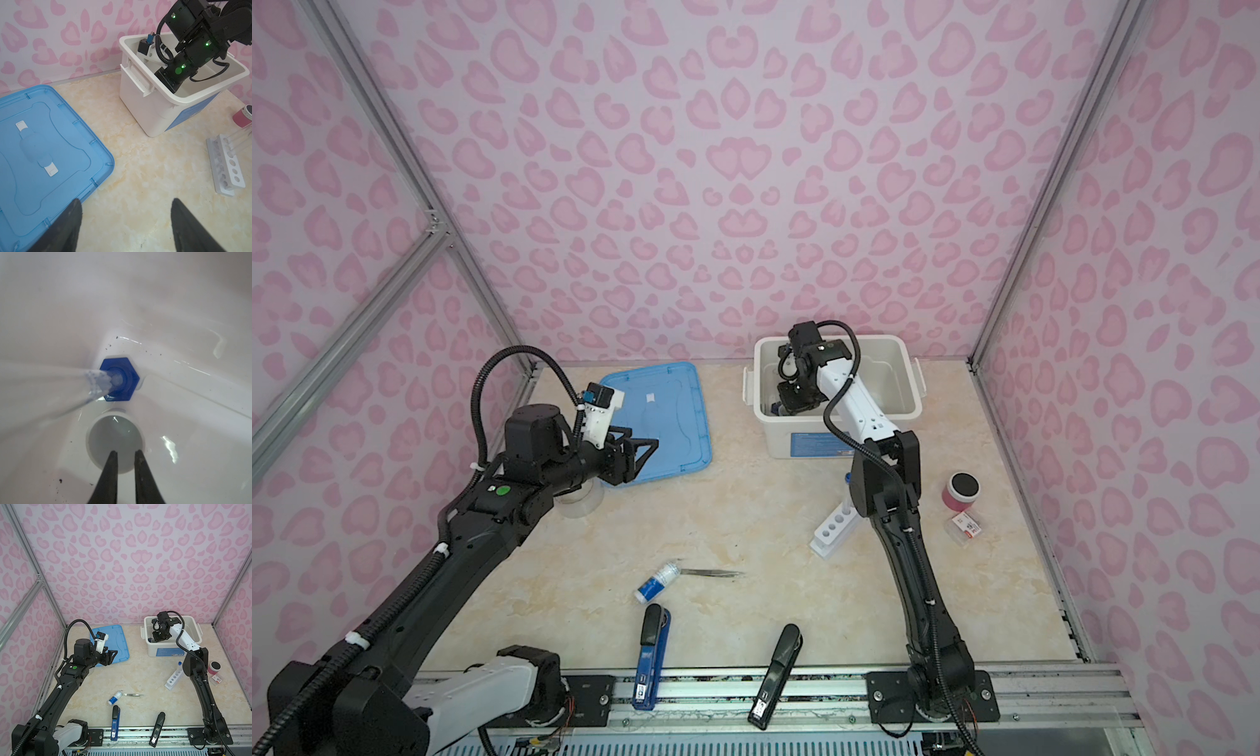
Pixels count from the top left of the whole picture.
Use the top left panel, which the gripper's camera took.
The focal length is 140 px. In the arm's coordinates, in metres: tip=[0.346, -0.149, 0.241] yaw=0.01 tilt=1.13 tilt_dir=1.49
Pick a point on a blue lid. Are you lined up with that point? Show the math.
Blue lid: pixel (27, 152)
Where the gripper would land, going straight down: (101, 230)
Error right in the picture: about -0.181 m
Error up in the picture: about 0.136 m
Picture right, in the arm's axes = (cos(yaw), sin(yaw)) = (cos(0.01), sin(0.01)) = (1.000, 0.010)
Picture up, in the arm's axes = (-sin(yaw), cos(yaw)) = (-0.010, 1.000)
Move = error right * picture right + error up * picture up = -0.181 * (1.000, 0.010) + 0.136 * (-0.010, 1.000) = (-0.182, 0.134) m
Goal = tip + move = (0.346, -0.149) + (-0.182, 0.134) = (0.164, -0.015) m
Length of the move = sqrt((-0.182)^2 + 0.134^2) = 0.226 m
Lined up (within 0.02 m)? 0.226 >= 0.02, so no
